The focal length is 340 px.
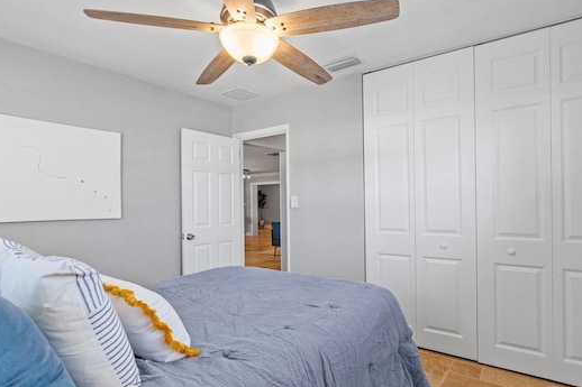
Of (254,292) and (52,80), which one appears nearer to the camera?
(254,292)

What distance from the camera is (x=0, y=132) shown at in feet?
8.33

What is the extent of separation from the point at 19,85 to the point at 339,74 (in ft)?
8.67

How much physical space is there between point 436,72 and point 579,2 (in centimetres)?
94

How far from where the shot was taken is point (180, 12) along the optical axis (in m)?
2.23

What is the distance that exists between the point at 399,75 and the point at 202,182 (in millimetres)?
2294

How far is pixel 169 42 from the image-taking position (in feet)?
8.69

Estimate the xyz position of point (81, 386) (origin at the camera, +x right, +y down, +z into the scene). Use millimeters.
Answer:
(-520, 482, 839)

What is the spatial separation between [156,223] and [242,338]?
2.54 meters

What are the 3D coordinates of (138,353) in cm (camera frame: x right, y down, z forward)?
(-49, 52, 108)

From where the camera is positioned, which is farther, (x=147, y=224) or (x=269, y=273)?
(x=147, y=224)

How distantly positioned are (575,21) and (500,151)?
0.94m

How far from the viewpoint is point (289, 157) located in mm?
3774

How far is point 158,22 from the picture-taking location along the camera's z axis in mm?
1730

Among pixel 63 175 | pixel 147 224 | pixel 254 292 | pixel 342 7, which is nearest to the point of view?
pixel 342 7

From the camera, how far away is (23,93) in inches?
106

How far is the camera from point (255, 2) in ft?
5.88

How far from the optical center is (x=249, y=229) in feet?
42.7

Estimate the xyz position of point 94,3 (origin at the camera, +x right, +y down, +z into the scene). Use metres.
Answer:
(-1.21, -1.17, 2.17)

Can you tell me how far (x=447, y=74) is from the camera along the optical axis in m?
2.77

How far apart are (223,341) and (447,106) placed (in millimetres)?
2514

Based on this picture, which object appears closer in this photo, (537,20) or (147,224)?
(537,20)

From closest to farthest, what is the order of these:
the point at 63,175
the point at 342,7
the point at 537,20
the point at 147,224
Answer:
the point at 342,7 < the point at 537,20 < the point at 63,175 < the point at 147,224
